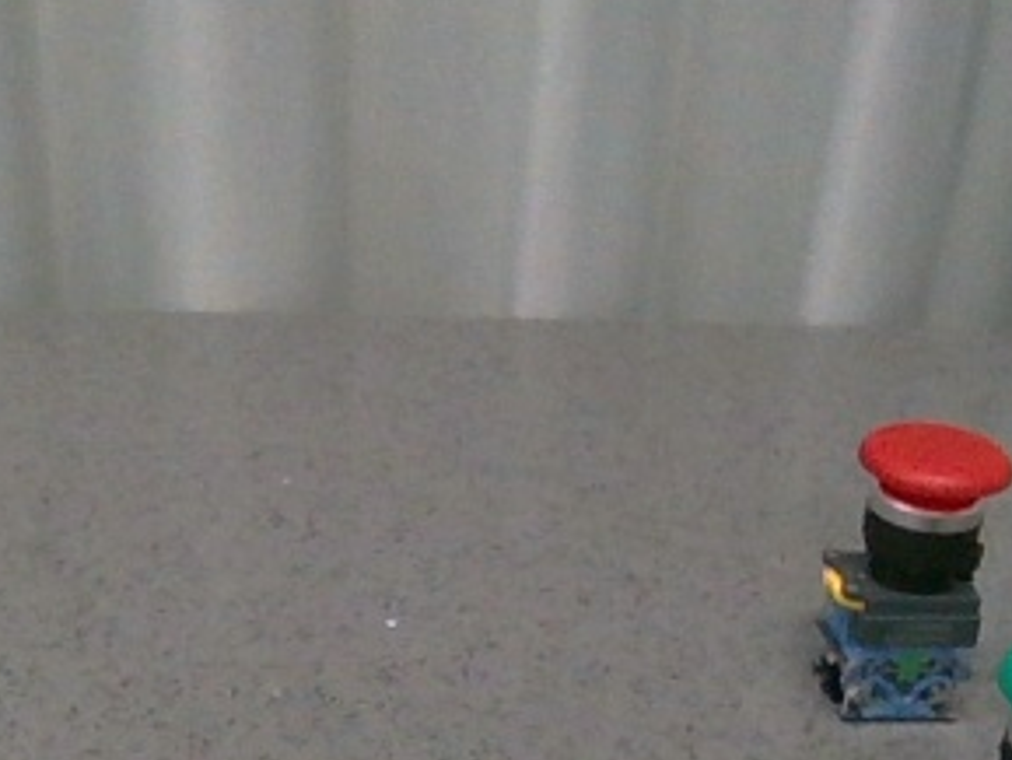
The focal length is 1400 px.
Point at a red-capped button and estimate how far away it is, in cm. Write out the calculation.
Pixel: (936, 464)
Opposite edges: (863, 465), (1010, 465)
Size in pixels = 1010 - 863 = 147 px
True size ~ 3.7 cm
Distance from the camera = focal length * true size / size in pixels = 1400 * 3.7 / 147 = 35.2 cm
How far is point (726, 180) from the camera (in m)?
0.665
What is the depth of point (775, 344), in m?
0.664
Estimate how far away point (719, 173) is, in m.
0.664
